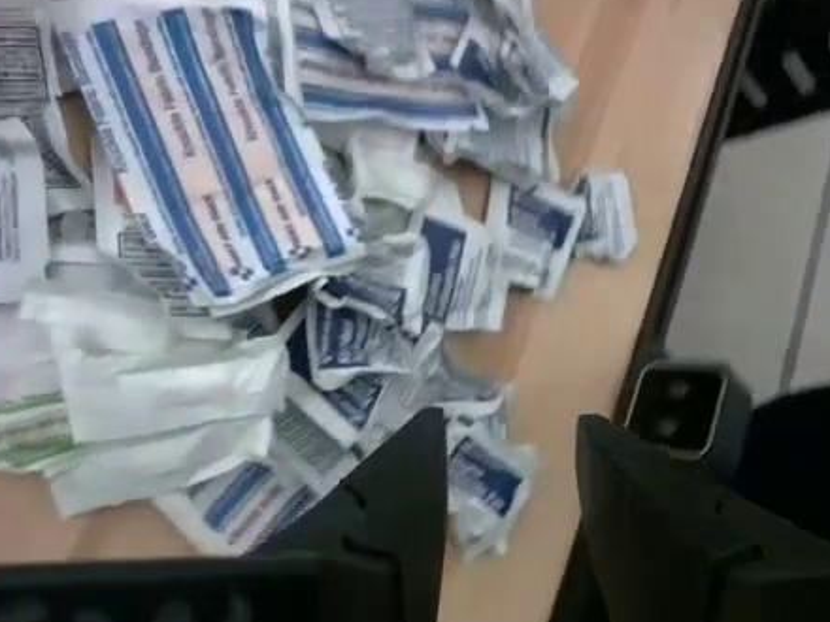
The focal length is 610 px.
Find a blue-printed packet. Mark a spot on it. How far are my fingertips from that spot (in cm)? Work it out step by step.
Where the fingertips would meet: pixel (520, 438), depth ≈ 11.0 cm
Blue-printed packet: pixel (208, 146), depth ≈ 17.2 cm
Forward = object depth - fingertip depth = 17.2 - 11.0 = 6.2 cm
Right of the fingertips ≈ -8.2 cm
Down from the fingertips ≈ -7.2 cm
Total distance = sqrt(forward^2 + right^2 + down^2) = sqrt(6.2^2 + (-8.2)^2 + (-7.2)^2) = 12.6 cm
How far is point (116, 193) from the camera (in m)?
0.17
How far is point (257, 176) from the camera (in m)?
0.18
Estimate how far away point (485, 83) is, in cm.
23.7
